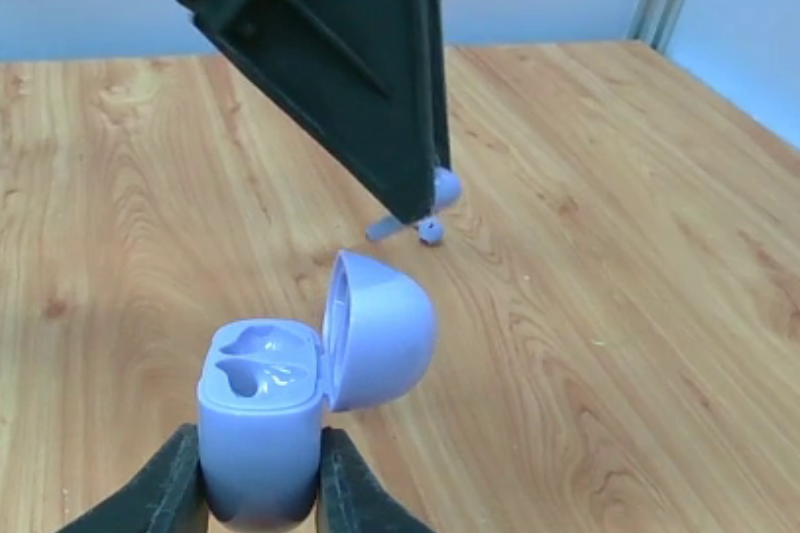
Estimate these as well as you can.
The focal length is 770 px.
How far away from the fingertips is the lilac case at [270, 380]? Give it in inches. 0.9 in away.
